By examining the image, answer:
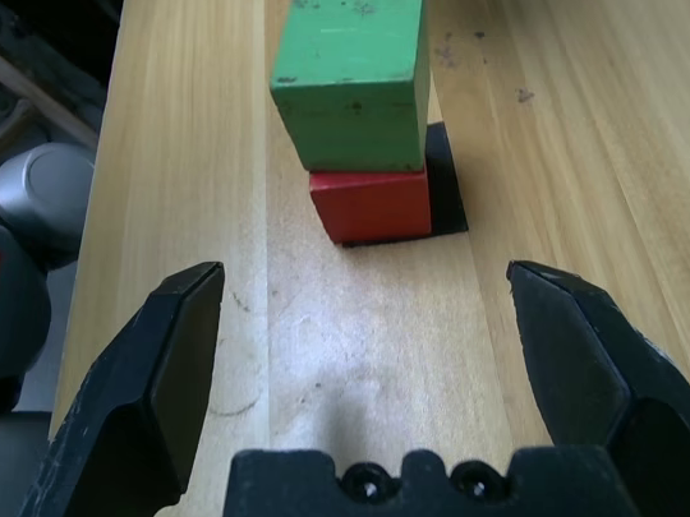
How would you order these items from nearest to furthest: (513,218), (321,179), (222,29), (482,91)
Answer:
(321,179) < (513,218) < (482,91) < (222,29)

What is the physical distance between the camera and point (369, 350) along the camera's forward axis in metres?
0.183

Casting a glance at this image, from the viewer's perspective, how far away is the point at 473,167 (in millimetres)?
209

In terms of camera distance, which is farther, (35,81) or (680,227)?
(35,81)

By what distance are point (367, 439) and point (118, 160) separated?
0.606 feet

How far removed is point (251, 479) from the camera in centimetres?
6.1

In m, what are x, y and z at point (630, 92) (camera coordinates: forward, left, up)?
(0.212, -0.117, 0.068)

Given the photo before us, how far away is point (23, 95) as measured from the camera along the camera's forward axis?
46.40 inches

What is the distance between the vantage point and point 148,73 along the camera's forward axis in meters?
0.276

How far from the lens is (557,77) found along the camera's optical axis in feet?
0.730

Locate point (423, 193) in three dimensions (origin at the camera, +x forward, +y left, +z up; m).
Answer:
(0.172, -0.026, 0.022)

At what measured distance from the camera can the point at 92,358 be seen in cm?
20.3

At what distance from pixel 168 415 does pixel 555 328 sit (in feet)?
0.251

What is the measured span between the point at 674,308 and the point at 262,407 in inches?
5.63

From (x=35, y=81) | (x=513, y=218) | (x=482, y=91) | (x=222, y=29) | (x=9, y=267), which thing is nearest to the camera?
(x=513, y=218)

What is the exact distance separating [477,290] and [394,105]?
0.079m

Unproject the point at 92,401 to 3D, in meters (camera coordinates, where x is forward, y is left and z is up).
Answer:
(0.075, 0.039, -0.022)

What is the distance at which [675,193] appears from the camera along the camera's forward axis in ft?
0.619

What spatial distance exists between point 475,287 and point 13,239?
0.386 meters

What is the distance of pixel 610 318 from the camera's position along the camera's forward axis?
9.4cm

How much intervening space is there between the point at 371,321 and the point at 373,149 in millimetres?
65

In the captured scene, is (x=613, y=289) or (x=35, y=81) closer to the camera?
(x=613, y=289)
